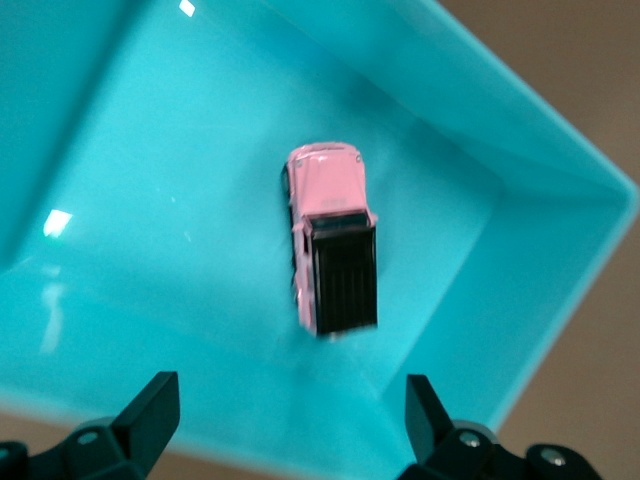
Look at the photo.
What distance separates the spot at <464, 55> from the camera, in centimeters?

roughly 18.5cm

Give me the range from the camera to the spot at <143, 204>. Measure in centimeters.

roughly 24.3cm

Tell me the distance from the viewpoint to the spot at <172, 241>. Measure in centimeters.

roughly 25.3cm

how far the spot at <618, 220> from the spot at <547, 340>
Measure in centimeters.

roughly 8.6cm

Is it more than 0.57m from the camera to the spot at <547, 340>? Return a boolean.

false

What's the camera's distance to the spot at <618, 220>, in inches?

roughly 9.3in

